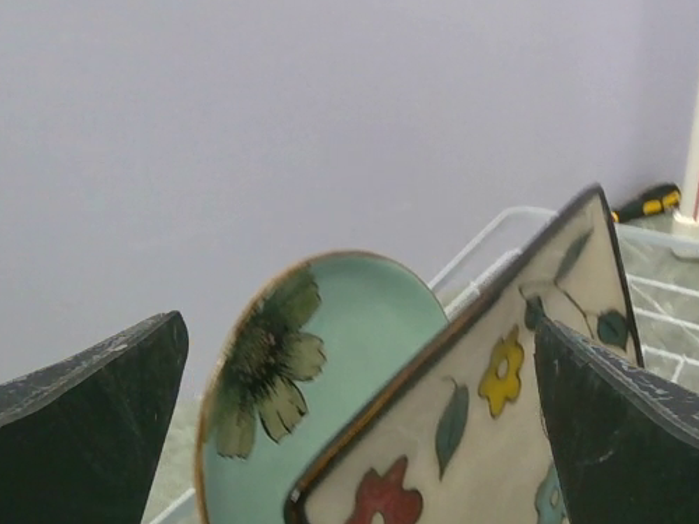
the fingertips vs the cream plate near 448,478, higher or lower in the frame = higher
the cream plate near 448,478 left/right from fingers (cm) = right 2.9
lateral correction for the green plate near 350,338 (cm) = left 1.4
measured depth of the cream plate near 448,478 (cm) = 21.1
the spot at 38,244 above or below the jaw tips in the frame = above
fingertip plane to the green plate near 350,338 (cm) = 10.4
